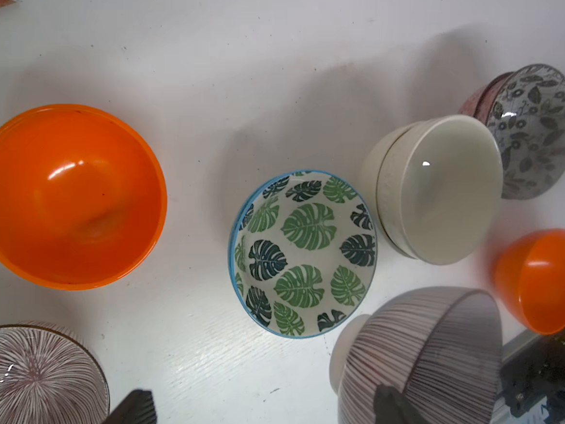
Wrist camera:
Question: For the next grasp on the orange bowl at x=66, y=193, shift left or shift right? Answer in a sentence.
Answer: To line up with the orange bowl at x=66, y=193, the gripper must shift left.

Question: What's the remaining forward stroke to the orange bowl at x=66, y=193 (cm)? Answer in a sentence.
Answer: The forward offset of the orange bowl at x=66, y=193 from the gripper's fingertips along the gripper's pointing direction is 16.7 cm.

